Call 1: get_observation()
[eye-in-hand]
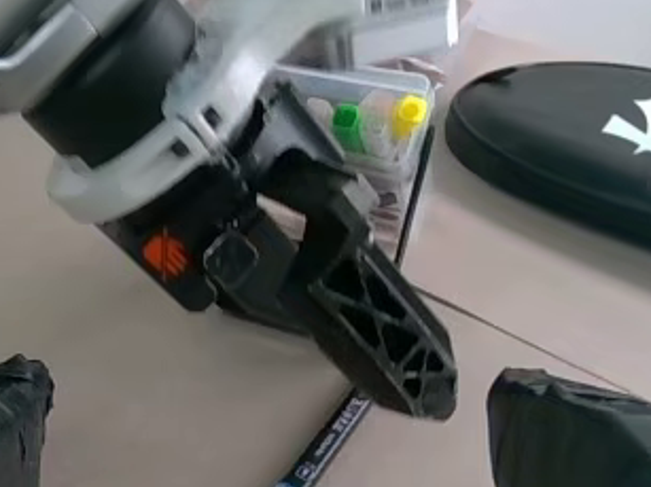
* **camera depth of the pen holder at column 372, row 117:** 11.9 in
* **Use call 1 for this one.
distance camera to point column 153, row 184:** 7.7 in
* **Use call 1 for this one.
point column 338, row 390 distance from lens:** 12.3 in
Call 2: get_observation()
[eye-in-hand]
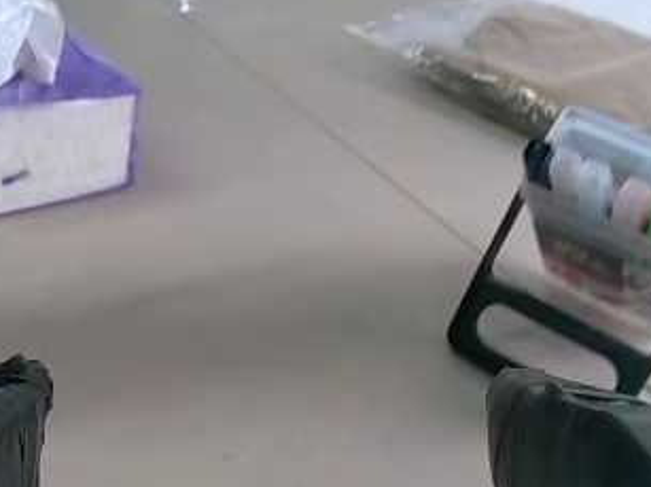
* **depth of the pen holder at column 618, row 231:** 12.2 in
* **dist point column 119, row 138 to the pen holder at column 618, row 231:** 8.6 in
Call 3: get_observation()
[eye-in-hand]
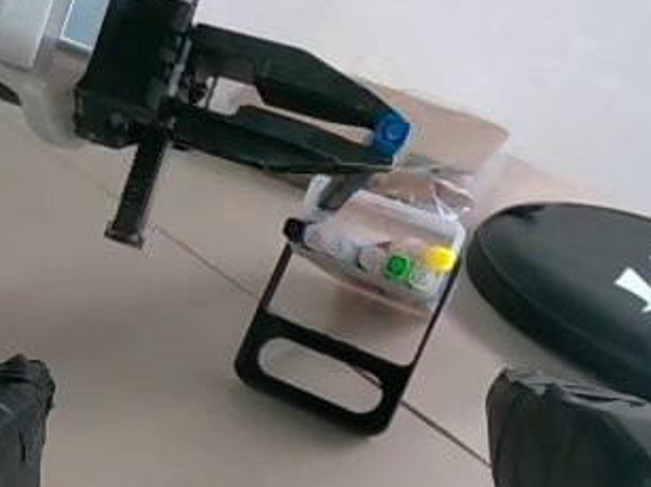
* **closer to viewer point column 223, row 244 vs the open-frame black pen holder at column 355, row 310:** The open-frame black pen holder at column 355, row 310
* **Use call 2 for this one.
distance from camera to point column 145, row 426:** 11.0 in
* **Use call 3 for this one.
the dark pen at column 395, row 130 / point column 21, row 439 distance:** 8.3 in
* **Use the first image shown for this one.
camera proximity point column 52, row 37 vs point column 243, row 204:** Point column 52, row 37
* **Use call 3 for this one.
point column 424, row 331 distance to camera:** 13.9 in
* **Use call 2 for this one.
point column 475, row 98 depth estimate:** 23.3 in
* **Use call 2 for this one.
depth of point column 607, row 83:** 23.3 in
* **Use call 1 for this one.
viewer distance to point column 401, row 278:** 9.2 in
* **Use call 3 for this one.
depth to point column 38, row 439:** 3.7 in
